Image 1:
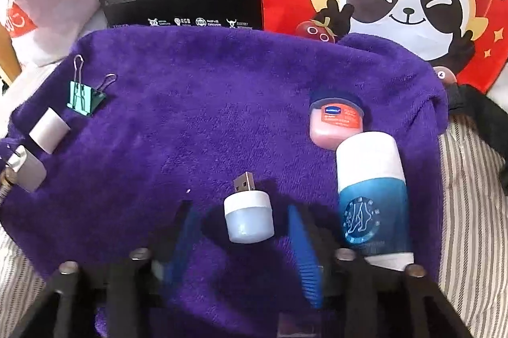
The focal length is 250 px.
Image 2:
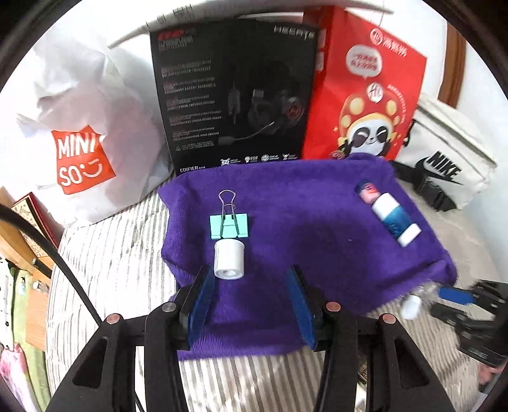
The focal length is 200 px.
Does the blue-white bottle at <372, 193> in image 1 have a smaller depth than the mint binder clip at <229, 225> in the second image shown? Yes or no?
Yes
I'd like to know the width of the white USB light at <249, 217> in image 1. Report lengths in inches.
About 0.9 in
